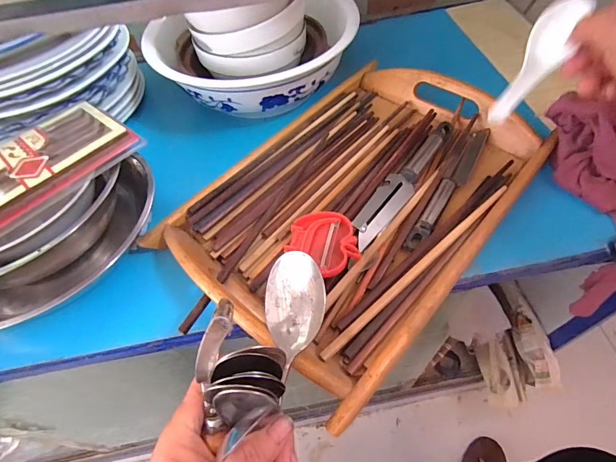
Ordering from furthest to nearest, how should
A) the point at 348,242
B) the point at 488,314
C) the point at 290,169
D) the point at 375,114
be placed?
the point at 488,314 → the point at 375,114 → the point at 290,169 → the point at 348,242

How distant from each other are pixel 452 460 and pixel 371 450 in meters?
0.169

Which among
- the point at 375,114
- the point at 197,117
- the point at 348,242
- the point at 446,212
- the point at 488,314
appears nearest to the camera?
the point at 348,242

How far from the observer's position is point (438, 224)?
0.340m

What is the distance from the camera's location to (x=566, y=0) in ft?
0.970

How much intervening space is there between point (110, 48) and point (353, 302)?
16.28 inches

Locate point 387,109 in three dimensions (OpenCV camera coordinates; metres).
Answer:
(0.099, -0.151, 0.456)

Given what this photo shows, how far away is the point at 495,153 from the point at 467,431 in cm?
67.2

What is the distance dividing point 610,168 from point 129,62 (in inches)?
23.01

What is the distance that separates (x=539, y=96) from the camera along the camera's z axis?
453 mm

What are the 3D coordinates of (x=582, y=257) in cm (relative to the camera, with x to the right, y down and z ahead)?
(25.0, 2.4, 33.5)

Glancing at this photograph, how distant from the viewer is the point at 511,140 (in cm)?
40.0

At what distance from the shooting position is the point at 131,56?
50.8 centimetres

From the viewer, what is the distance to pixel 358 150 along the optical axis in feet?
1.328

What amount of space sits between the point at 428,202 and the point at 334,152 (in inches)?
4.56

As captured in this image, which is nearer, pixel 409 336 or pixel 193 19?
pixel 409 336

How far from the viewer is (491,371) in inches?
28.71

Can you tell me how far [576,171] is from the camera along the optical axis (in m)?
0.370

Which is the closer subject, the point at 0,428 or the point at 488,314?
the point at 0,428

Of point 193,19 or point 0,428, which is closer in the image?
point 193,19

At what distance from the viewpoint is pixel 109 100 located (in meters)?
0.461

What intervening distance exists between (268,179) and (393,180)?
127 millimetres

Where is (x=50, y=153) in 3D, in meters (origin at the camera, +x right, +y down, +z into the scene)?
(-0.243, -0.073, 0.347)
